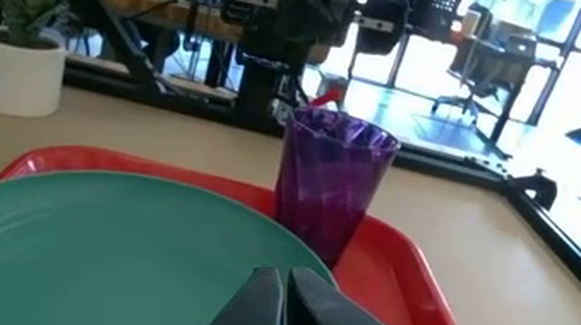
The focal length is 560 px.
Distance of the surface at (535,218) from the lens? (Unit: mm) Roughly is fine. Digits only.
728
How far is the surface at (59,108) from where the picture was taken? (Unit: mm) Roughly is fine. Digits only.
659
What is the distance between the camera and the surface at (122,214)? (Unit: mm) Roughly is fine. Digits only.
392
what depth is the surface at (520,9) at
(Unit: mm) Roughly is fine. Digits only.
4445
